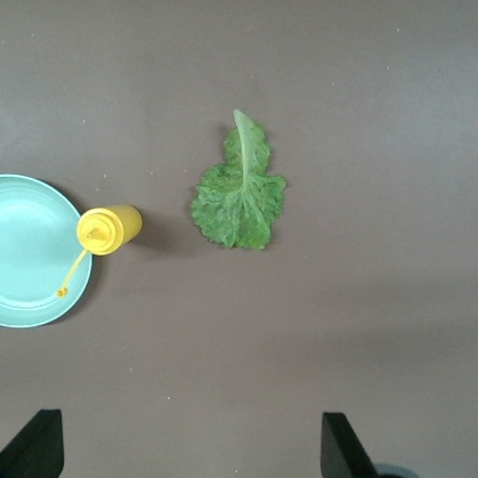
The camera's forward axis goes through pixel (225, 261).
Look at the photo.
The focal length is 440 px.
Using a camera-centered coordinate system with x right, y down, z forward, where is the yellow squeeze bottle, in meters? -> (-0.113, -0.033, 0.432)
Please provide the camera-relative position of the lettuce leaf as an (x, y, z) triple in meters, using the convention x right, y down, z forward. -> (0.020, -0.082, 0.566)
